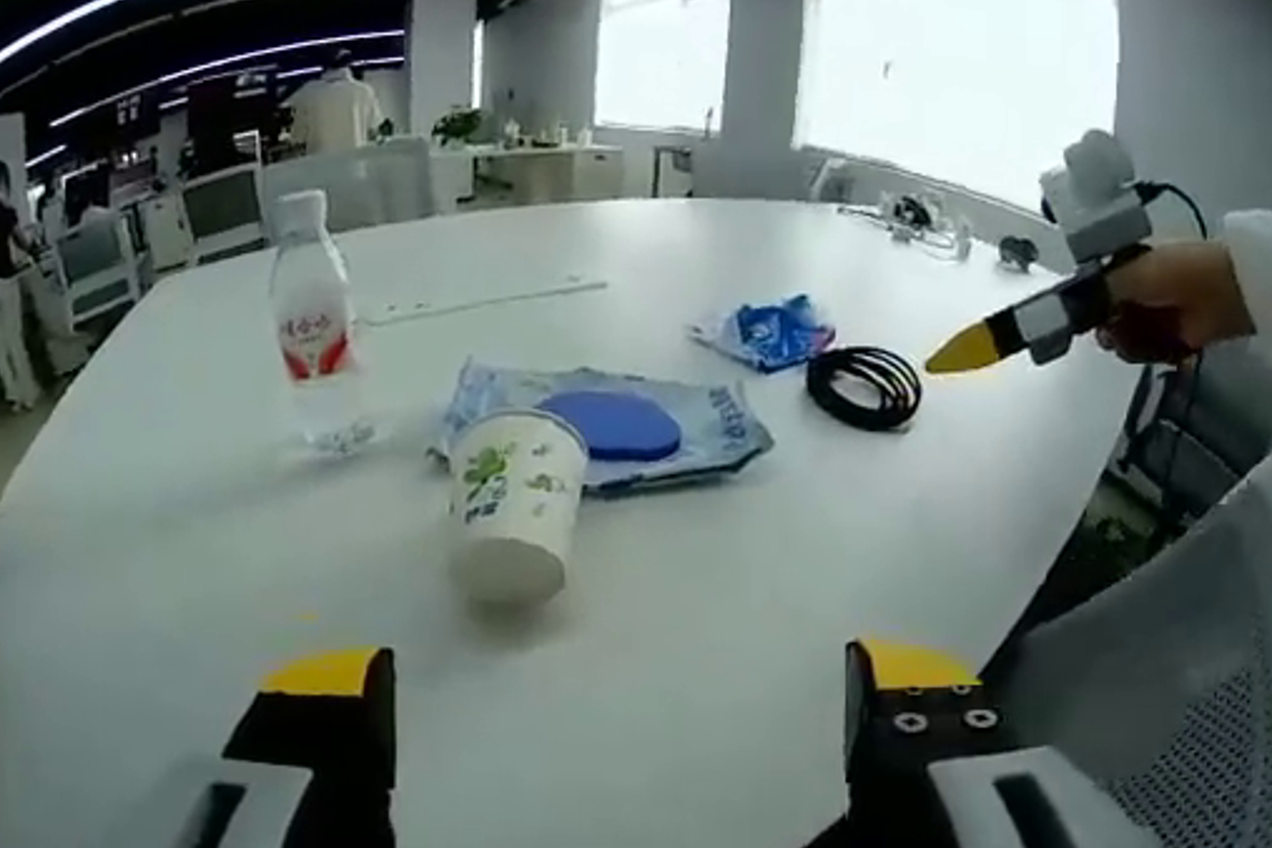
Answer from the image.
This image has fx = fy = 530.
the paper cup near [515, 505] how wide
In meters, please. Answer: About 0.057 m.
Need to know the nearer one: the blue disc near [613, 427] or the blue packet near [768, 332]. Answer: The blue disc.
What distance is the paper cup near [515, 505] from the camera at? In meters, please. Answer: About 0.222 m.
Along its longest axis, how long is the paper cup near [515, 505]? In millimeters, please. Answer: About 98 mm.
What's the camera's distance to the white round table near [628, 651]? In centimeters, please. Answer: About 22.2 cm.
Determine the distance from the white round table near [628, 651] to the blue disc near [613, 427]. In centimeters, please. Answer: About 16.5 cm.
